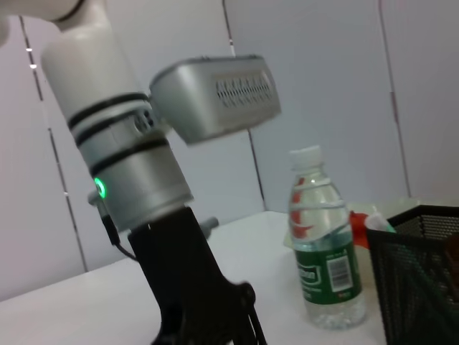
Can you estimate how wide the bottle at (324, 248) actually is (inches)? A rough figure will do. About 2 inches.
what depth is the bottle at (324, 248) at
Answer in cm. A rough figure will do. Depth: 41 centimetres.
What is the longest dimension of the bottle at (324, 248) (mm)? Estimated 177 millimetres.
